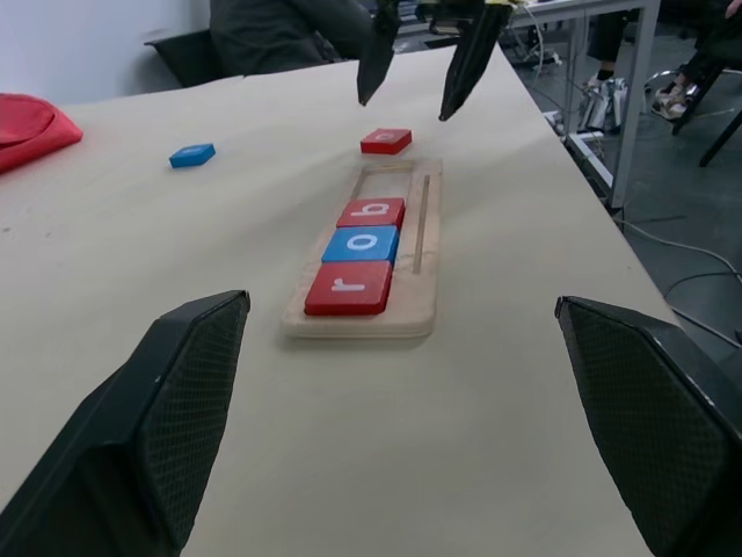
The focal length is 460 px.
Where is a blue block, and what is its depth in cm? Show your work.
Position in the image: (362, 243)
Edge pixels: (330, 242), (397, 245)
Size in pixels = sqrt((397 - 330)**2 + (245 - 242)**2) = 67 px
Actual size ~ 3.0 cm
Distance = focal length * actual size / size in pixels = 460 * 3.0 / 67 = 20.6 cm
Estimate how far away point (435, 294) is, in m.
0.169
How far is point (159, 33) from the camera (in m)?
1.110
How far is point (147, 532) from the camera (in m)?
0.060
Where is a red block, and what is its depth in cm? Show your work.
Position in the image: (385, 142)
Edge pixels: (361, 142), (410, 142)
Size in pixels = 410 - 361 = 49 px
Actual size ~ 3.5 cm
Distance = focal length * actual size / size in pixels = 460 * 3.5 / 49 = 32.9 cm
